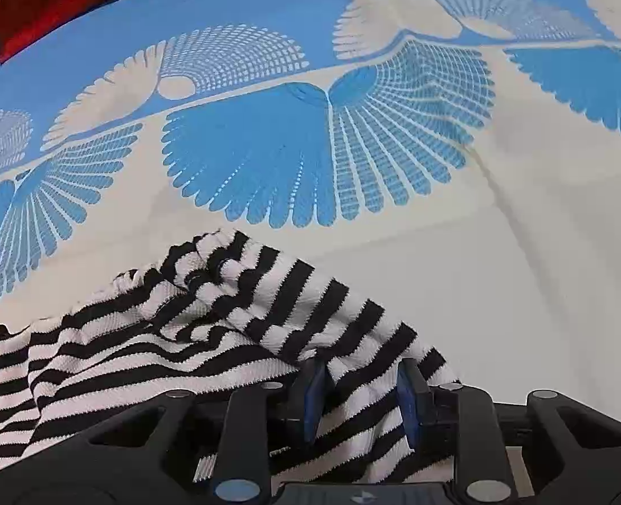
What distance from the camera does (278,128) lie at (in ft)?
0.954

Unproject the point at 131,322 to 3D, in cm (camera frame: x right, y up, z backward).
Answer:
(-7.9, -3.0, -17.6)

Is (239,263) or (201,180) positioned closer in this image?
(239,263)

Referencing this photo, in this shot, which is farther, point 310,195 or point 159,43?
point 159,43

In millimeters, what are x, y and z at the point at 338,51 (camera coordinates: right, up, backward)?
(20, 172, -336)

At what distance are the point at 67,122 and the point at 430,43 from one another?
356mm

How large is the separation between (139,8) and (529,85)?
54.6 centimetres

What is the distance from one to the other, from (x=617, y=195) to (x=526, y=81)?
12.1 cm

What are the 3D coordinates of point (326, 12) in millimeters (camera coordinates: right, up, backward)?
(9, 243, -386)

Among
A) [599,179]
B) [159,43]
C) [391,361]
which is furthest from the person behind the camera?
[159,43]

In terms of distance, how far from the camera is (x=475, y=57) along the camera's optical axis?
302 millimetres

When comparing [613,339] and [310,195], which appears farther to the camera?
[310,195]

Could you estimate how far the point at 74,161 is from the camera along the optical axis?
329 mm

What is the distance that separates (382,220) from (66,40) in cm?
61.8

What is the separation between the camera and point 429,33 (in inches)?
13.09

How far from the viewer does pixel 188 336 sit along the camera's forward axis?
172 millimetres

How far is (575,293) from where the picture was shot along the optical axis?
7.11 inches

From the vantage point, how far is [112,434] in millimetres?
75

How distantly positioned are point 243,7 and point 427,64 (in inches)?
10.10

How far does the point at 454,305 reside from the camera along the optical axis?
0.192m

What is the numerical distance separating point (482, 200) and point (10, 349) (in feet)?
0.895

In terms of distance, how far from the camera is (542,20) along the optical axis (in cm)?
32.9

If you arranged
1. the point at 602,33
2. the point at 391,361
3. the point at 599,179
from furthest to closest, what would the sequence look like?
the point at 602,33, the point at 599,179, the point at 391,361
